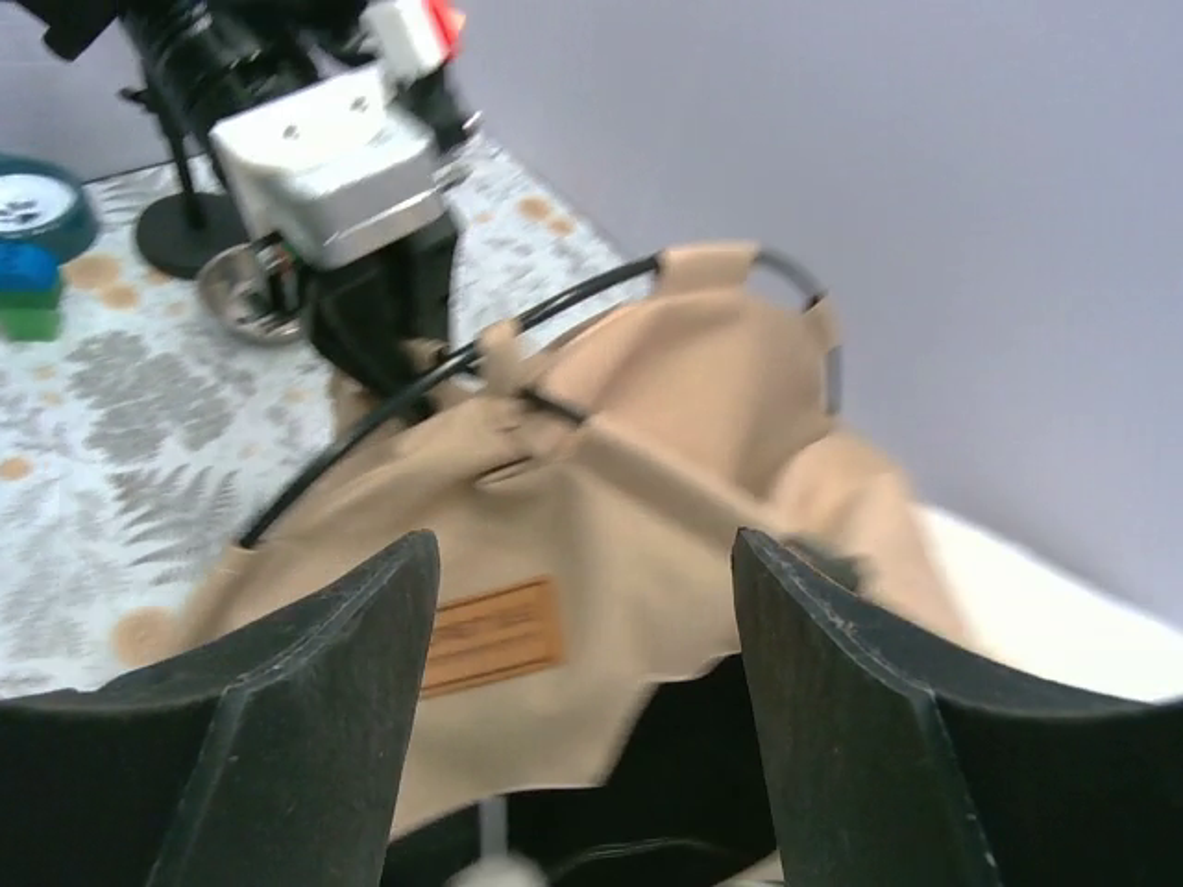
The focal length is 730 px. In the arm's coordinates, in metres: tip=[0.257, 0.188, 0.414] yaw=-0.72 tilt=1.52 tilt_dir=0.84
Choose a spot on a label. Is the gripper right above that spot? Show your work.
Label: at (490, 634)
Going straight down, the gripper lands at: (519, 702)
Offset right in the picture ~ -0.011 m
Offset up in the picture ~ 0.021 m
Picture right, in the arm's axes = (cos(yaw), sin(yaw)) = (cos(-0.72), sin(-0.72)) = (0.752, -0.659)
Picture up, in the arm's axes = (-sin(yaw), cos(yaw)) = (0.659, 0.752)
Move = offset right * picture right + offset up * picture up = -0.011 * (0.752, -0.659) + 0.021 * (0.659, 0.752) = (0.006, 0.023) m
New position = tip + move = (0.257, 0.188) + (0.006, 0.023) = (0.263, 0.211) m
Length of the move = sqrt(0.006**2 + 0.023**2) = 0.024 m
Lined up (within 0.02 m)? 0.024 >= 0.02, so no
